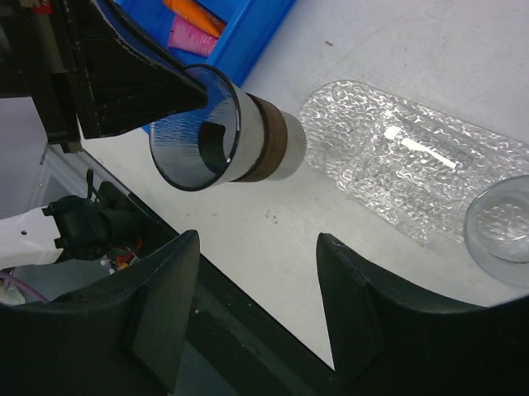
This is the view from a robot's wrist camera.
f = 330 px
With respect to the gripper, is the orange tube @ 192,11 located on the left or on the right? left
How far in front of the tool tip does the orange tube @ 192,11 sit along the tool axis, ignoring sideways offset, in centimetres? about 40.5 cm
